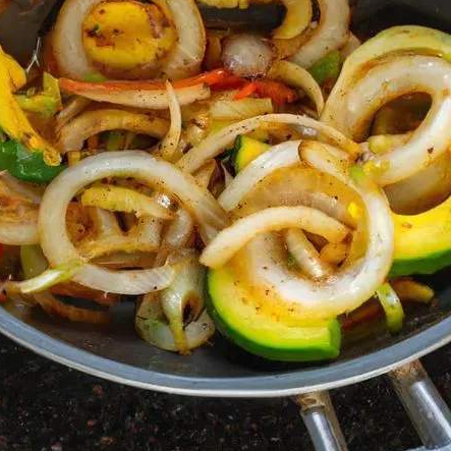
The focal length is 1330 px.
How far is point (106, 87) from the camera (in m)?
0.550
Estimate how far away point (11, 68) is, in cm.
55.0
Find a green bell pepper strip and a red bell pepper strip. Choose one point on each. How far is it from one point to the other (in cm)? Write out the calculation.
Green bell pepper strip: pixel (391, 307), depth ≈ 52.6 cm
Red bell pepper strip: pixel (143, 85), depth ≈ 55.3 cm
Difference in the image plane ≈ 13.5 cm
Depth difference = 55.3 − 52.6 = 2.7 cm
Distance = √(difference in the image plane² + depth difference²) = √(13.5² + 2.7²) = 13.8 cm
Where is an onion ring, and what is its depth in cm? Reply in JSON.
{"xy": [126, 169], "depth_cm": 53.3}
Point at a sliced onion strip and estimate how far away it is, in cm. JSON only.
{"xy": [252, 125], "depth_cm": 54.4}
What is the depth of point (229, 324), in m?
0.513
